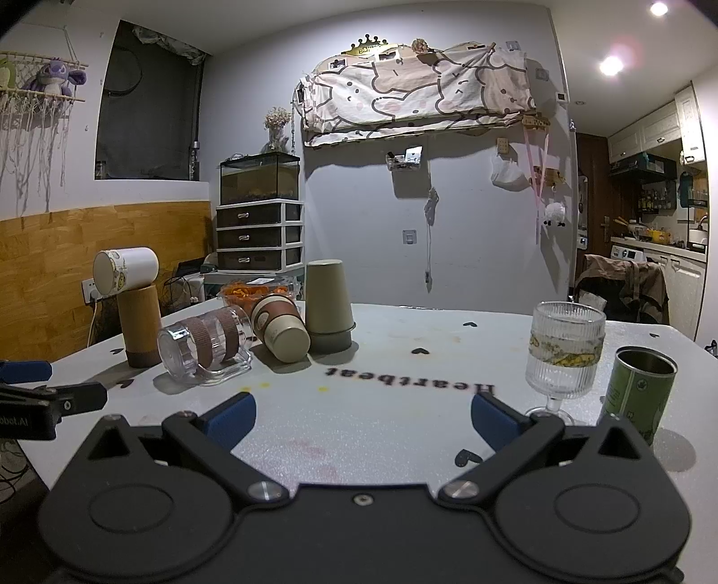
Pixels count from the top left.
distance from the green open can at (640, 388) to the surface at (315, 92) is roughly 58.2 in
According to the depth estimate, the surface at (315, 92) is 47.1 in from the camera.
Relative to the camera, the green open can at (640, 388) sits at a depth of 8.5 in.
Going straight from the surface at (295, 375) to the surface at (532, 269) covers 41.8 in.
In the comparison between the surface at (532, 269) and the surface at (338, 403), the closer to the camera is the surface at (338, 403).
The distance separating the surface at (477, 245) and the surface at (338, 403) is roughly 40.3 in.
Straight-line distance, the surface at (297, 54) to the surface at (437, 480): 66.2 in.
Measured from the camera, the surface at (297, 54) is 46.9 in away.
